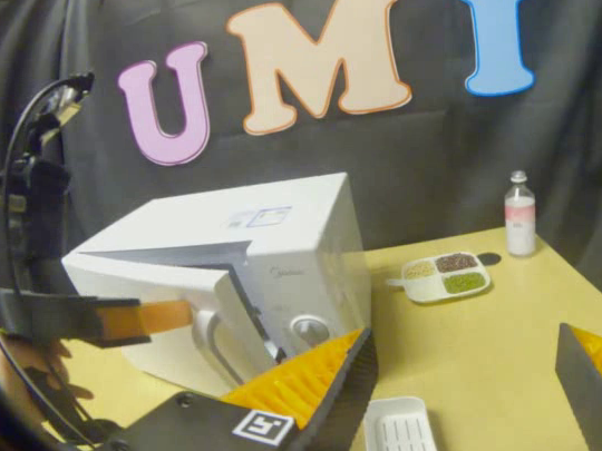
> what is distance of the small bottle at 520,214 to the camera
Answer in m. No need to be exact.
That's 0.57 metres.
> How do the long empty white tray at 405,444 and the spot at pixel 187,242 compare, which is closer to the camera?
The long empty white tray at 405,444, it seems.
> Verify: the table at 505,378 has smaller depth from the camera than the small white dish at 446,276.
Yes
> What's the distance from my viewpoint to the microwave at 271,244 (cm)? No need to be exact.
38 centimetres.
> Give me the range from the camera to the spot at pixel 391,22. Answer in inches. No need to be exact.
Approximately 24 inches.
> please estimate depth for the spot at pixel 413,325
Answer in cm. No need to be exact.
54 centimetres, roughly.
